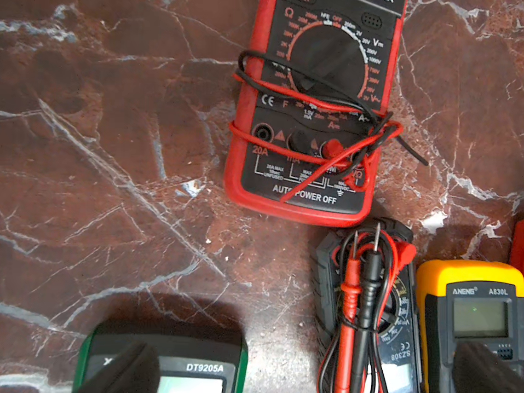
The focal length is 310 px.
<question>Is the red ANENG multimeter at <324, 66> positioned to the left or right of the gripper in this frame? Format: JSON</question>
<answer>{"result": "right"}</answer>
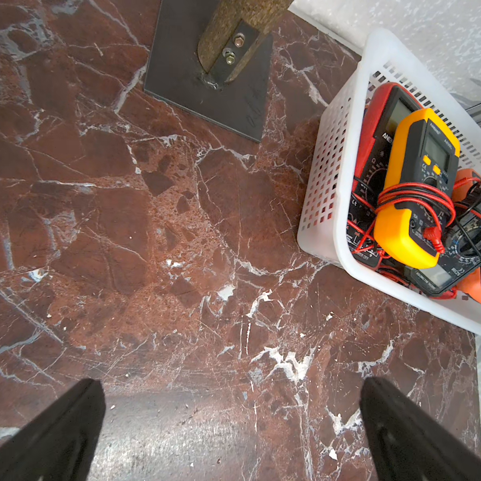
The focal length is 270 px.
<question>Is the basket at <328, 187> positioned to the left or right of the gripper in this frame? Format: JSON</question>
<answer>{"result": "right"}</answer>
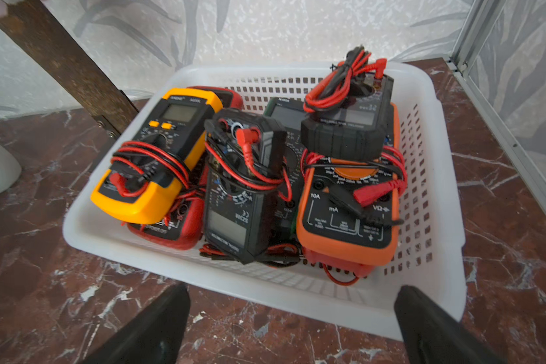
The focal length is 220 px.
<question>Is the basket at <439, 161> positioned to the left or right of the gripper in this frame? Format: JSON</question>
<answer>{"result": "right"}</answer>
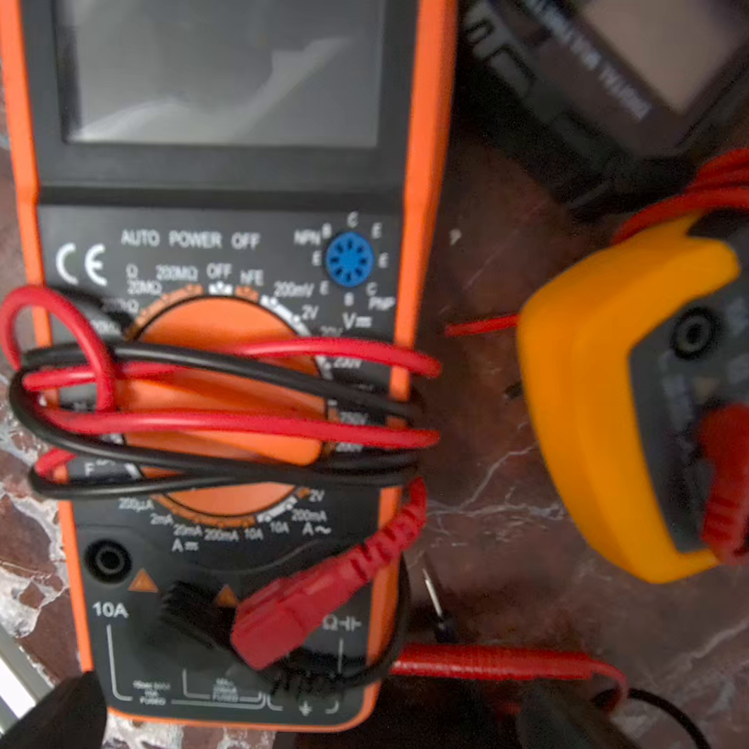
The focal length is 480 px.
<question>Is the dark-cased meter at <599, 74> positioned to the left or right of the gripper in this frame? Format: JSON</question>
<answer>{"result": "right"}</answer>
